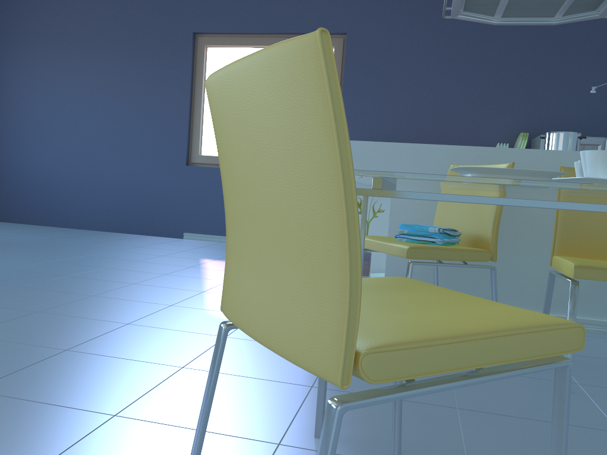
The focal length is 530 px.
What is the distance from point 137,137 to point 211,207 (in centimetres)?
103

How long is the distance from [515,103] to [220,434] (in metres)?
4.09

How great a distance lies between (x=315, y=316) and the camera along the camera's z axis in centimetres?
59

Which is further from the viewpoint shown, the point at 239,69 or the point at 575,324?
the point at 575,324

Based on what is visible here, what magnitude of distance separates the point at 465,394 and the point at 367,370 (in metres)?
1.04

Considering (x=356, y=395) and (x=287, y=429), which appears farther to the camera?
(x=287, y=429)

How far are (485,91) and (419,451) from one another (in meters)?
3.92

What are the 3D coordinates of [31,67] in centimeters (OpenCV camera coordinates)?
(-278, -164, 538)

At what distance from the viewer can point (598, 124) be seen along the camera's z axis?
4281mm

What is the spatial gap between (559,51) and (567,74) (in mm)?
202

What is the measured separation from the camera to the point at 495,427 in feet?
4.19

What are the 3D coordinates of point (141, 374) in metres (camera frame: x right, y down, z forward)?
(-0.45, 0.41, 1.47)

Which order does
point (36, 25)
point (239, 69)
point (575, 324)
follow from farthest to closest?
point (36, 25) → point (575, 324) → point (239, 69)

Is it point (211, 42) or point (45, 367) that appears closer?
point (45, 367)

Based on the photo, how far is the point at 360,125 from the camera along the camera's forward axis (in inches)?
185

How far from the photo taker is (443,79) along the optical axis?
452 centimetres

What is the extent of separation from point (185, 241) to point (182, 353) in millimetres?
3352

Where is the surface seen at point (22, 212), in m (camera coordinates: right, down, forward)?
(-2.94, -0.16, 5.49)

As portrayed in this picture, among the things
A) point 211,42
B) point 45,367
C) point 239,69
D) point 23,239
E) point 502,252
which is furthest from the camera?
point 211,42

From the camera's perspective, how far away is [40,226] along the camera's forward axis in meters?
5.43

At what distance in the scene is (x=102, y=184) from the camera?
5.28 metres

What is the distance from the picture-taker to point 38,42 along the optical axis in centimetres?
535

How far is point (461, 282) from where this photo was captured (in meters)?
2.45
